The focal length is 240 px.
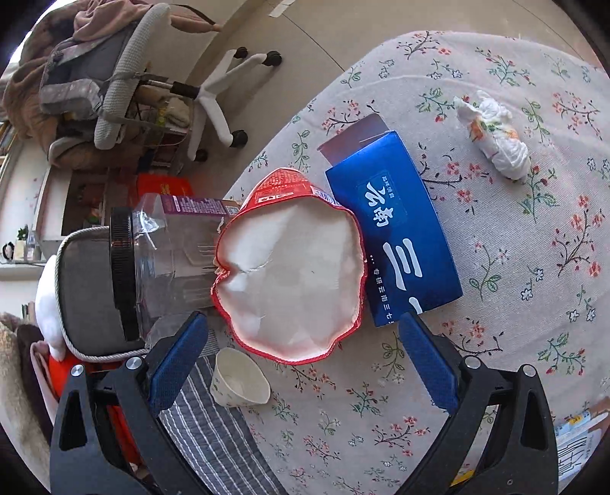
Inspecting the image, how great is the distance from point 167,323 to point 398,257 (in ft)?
0.856

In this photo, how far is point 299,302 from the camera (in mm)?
117

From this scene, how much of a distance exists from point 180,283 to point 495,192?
25.1 centimetres

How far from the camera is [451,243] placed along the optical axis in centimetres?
13.0

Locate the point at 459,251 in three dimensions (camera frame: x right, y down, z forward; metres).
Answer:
(0.098, 0.001, 0.127)

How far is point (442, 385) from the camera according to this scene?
0.063m

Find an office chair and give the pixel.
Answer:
(126, 76)

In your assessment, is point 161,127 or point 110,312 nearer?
point 110,312

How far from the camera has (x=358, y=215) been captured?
133 millimetres

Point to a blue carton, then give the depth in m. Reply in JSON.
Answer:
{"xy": [400, 236], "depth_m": 0.117}

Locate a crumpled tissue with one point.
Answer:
(496, 141)

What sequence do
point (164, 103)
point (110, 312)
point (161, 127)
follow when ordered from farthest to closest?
point (161, 127)
point (164, 103)
point (110, 312)

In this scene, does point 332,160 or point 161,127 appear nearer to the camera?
point 332,160

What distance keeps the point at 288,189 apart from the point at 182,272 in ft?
0.424

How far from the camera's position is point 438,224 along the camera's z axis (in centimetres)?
10.4

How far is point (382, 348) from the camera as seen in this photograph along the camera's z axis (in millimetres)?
162

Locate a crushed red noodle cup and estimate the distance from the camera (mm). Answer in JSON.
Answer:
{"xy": [290, 274], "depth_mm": 113}

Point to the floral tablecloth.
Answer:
[515,267]

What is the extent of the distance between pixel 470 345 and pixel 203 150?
1085mm

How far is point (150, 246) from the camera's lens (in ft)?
0.496

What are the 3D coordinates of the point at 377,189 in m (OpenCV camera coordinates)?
(0.041, -0.033, 0.125)

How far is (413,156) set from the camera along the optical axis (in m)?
0.145
